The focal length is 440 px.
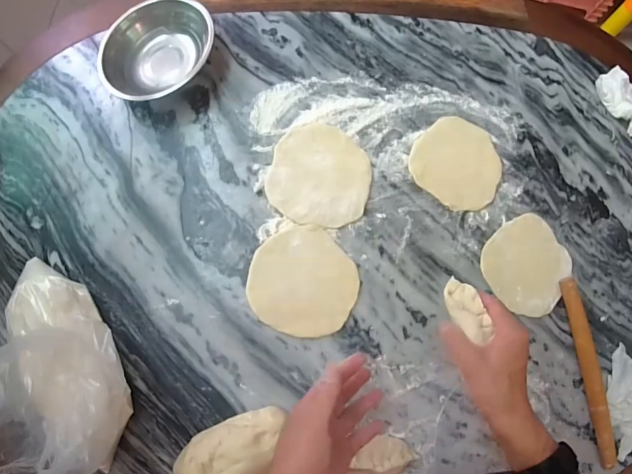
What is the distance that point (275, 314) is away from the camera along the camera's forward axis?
1.557 feet

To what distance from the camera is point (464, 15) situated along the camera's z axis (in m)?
0.543

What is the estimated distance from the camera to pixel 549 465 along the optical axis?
0.987 feet

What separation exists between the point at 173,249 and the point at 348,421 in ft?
0.897

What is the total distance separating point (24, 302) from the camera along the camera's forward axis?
0.431 metres

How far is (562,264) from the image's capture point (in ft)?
1.602

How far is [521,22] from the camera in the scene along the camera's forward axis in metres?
0.547

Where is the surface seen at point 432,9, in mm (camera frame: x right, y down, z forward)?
(159, -322, 541)

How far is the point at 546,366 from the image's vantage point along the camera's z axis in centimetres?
47.3

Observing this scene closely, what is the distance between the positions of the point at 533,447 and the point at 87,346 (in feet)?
1.474

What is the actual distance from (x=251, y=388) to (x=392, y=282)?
19.8cm

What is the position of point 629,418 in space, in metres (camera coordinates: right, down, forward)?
(0.422, 0.255, 0.445)

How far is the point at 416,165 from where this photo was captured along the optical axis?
50.3 centimetres

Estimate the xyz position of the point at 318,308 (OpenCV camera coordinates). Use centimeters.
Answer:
(0.2, 7.8, 47.5)

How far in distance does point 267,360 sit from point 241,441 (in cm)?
9.8

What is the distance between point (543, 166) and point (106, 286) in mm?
573

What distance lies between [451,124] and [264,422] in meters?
0.412

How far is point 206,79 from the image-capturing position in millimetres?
518
